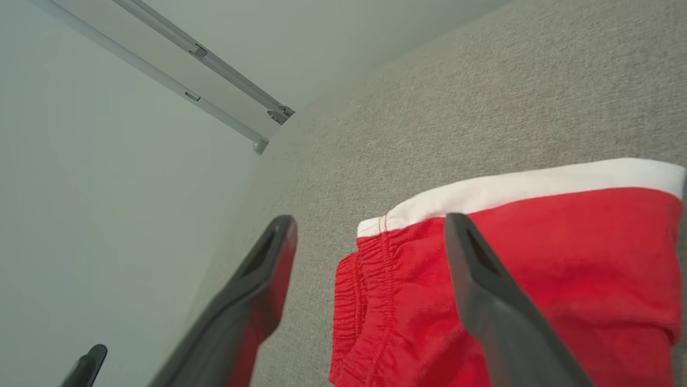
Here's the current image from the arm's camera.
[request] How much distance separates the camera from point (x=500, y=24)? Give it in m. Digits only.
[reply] 0.290
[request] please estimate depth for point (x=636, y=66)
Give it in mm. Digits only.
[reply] 182
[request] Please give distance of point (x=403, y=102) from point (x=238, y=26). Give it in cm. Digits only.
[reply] 60.4
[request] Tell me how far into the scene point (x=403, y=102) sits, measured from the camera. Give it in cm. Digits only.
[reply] 33.3
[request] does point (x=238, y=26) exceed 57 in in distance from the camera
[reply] No
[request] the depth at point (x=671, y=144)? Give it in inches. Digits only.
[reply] 6.0
